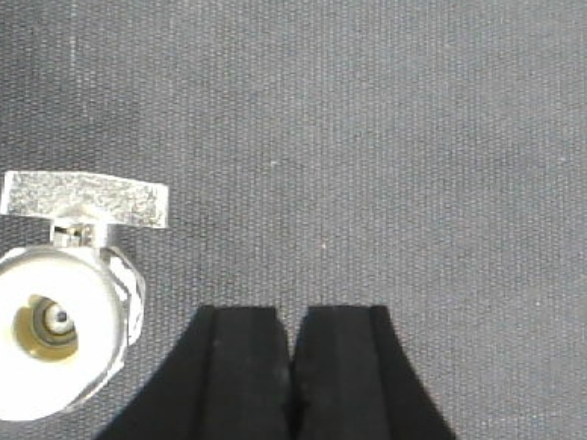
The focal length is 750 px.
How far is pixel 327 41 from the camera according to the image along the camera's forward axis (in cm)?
27.4

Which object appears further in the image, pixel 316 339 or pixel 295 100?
pixel 295 100

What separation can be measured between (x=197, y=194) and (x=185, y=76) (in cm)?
4.3

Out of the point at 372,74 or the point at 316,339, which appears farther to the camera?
the point at 372,74

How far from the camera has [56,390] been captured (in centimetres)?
18.4

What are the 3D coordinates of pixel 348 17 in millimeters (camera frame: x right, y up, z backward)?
(21, 76, -275)

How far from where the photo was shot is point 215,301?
0.272m

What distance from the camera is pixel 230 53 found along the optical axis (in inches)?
10.64

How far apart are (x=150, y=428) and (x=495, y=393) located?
0.229m

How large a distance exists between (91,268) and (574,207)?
0.186 metres

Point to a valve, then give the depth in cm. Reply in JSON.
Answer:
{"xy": [44, 328], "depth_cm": 20.1}

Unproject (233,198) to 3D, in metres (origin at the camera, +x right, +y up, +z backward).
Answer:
(-0.022, 0.008, -0.272)

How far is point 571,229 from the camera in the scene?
11.41 inches

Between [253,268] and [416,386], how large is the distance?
0.186m

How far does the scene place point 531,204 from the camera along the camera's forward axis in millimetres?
287

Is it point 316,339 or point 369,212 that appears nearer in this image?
point 316,339

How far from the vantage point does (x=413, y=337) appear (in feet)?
0.923

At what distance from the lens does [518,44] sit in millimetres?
285
